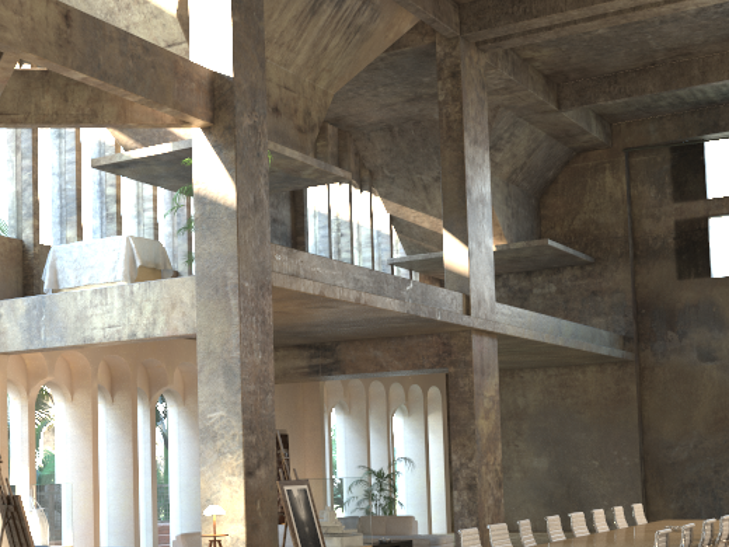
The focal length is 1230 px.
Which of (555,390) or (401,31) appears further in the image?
(555,390)

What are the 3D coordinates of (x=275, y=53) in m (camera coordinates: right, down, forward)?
(-1.37, -3.32, 19.01)

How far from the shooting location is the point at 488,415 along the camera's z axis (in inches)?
822

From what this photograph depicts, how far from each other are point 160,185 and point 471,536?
9176 mm

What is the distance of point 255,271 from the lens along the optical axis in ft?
47.4

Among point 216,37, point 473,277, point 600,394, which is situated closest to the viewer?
point 216,37

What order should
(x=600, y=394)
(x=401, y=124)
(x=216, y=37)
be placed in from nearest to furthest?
(x=216, y=37), (x=401, y=124), (x=600, y=394)

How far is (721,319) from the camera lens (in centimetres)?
2818

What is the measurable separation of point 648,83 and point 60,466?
122 feet

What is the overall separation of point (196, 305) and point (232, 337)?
2.09 feet

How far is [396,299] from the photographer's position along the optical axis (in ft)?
58.4

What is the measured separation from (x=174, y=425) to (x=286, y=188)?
4267cm

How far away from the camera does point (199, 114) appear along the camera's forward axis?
14236 millimetres

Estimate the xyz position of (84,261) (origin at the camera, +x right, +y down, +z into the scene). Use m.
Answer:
(-3.79, -0.17, 16.52)

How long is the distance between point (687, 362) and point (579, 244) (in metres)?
3.65

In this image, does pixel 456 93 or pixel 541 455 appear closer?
pixel 456 93

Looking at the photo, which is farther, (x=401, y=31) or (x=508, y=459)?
(x=508, y=459)

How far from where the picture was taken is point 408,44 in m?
21.8

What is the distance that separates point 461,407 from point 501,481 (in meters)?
1.64

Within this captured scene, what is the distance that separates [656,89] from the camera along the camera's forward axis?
25294 millimetres

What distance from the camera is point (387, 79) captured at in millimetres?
23458

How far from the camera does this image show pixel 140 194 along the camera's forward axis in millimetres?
20419

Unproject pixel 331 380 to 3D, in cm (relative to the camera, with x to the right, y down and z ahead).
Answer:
(-67, 219, 2505)
